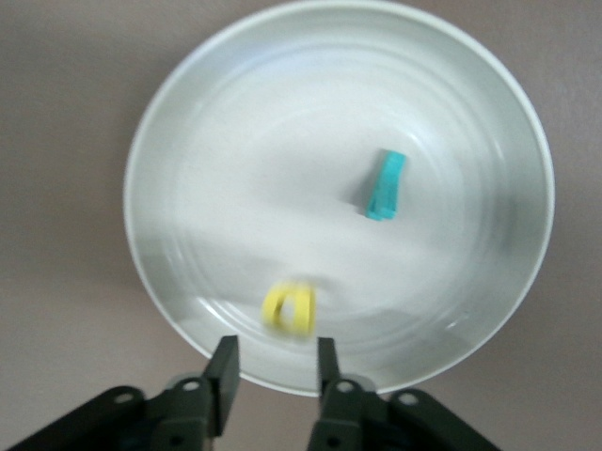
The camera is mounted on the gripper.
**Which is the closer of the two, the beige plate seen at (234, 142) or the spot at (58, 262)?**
beige plate seen at (234, 142)

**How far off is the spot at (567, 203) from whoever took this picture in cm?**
18.6

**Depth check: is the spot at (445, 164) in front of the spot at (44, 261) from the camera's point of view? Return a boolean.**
true

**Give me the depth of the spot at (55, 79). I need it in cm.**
17.4

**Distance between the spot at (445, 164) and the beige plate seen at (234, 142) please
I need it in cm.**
10.2

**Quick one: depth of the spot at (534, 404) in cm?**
23.4

